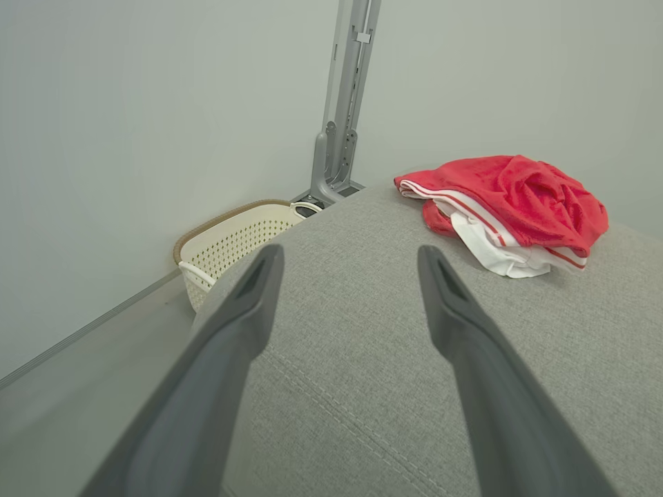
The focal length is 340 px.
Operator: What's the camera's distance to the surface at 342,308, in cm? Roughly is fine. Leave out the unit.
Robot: 25
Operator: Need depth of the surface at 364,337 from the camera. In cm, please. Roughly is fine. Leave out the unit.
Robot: 23
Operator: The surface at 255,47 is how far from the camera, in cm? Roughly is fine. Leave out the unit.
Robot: 56
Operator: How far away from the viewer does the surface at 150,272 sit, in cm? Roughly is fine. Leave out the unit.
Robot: 59
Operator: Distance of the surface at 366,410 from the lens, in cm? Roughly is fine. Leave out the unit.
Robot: 19
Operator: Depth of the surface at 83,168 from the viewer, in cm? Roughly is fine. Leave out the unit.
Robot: 42
